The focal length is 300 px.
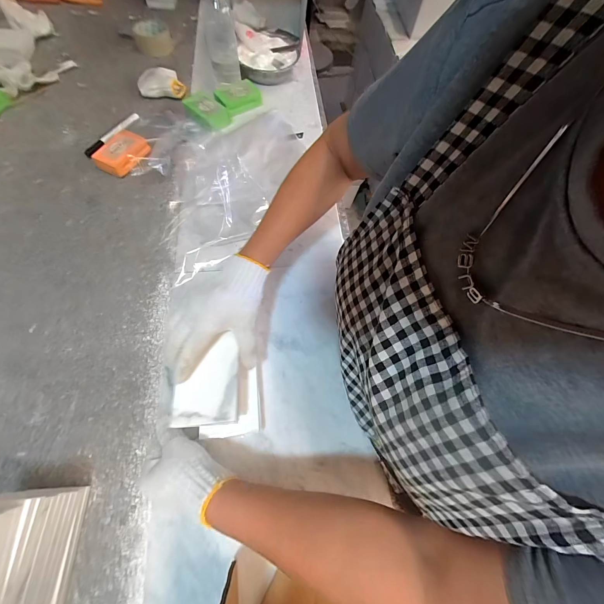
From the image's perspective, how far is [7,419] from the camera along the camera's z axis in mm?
427

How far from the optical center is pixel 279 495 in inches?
11.88

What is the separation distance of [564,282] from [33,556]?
1.663 feet

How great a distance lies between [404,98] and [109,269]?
1.725ft

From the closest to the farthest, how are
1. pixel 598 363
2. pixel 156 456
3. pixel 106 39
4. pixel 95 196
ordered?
pixel 598 363, pixel 156 456, pixel 95 196, pixel 106 39

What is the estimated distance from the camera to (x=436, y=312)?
0.194m

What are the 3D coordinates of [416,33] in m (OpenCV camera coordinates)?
(0.473, -1.104, 1.148)

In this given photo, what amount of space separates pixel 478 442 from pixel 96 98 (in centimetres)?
93.8

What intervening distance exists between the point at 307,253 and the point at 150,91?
561 millimetres

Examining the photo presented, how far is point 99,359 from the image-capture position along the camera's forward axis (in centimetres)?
46.5

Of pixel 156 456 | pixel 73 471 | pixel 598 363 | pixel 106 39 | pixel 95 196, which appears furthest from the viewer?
pixel 106 39

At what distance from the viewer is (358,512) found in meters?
0.276

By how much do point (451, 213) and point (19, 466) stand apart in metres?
0.578

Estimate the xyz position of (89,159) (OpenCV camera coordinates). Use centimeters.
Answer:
(-43.8, -29.6, 60.1)

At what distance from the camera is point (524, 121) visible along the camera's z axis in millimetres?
150

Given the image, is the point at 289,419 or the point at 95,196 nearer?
the point at 289,419

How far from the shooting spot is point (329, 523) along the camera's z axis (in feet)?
0.886

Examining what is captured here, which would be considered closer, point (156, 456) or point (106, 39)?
point (156, 456)

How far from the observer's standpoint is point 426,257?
0.193 meters

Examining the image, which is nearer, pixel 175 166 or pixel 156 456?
pixel 156 456

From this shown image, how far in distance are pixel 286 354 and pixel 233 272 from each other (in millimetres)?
168

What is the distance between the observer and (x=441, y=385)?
184 millimetres

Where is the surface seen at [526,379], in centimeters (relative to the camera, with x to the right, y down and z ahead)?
(11.3, 3.8, 15.2)
